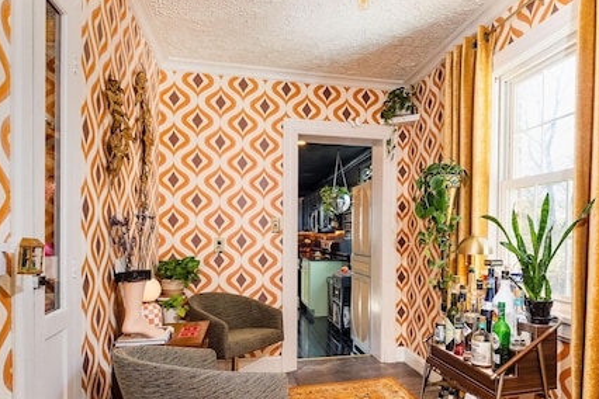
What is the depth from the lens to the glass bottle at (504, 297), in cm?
220.5
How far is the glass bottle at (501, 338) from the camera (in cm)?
210.7
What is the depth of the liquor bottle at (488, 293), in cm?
225.2
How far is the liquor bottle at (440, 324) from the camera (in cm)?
250.2
